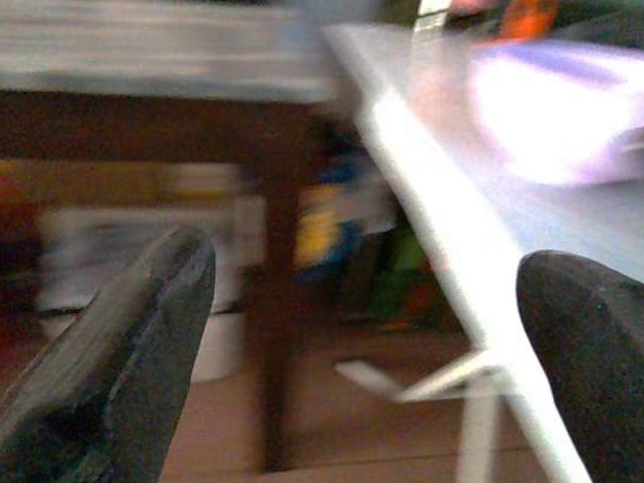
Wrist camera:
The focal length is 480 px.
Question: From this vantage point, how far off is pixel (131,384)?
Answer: around 2.5 inches

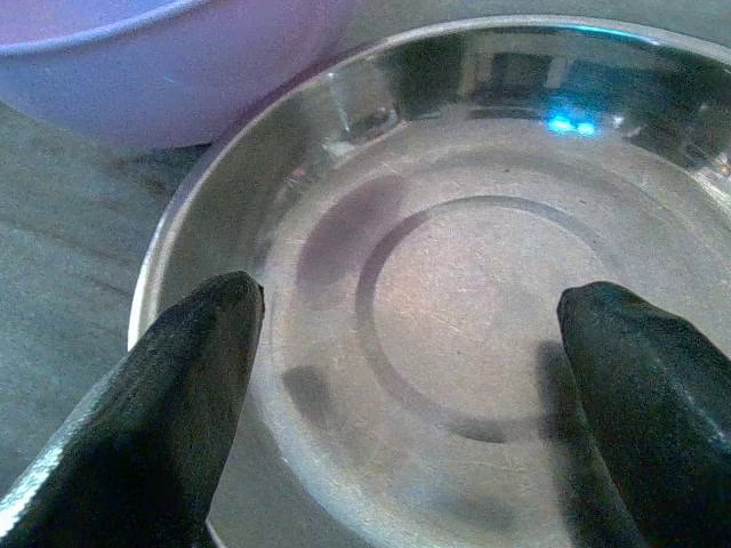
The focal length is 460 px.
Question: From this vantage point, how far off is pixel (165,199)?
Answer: around 6.1 inches

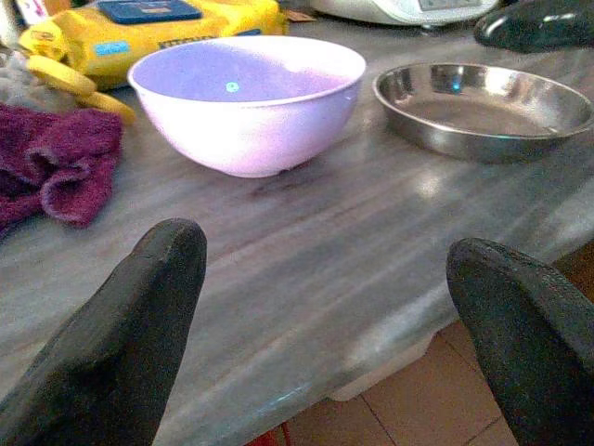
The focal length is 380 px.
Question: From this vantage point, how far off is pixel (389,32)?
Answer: around 20.6 inches

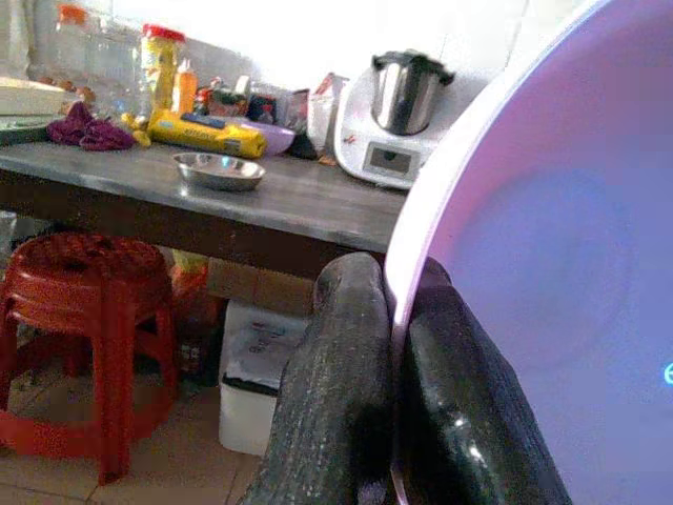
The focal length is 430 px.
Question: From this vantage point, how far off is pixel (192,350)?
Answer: around 48.8 inches

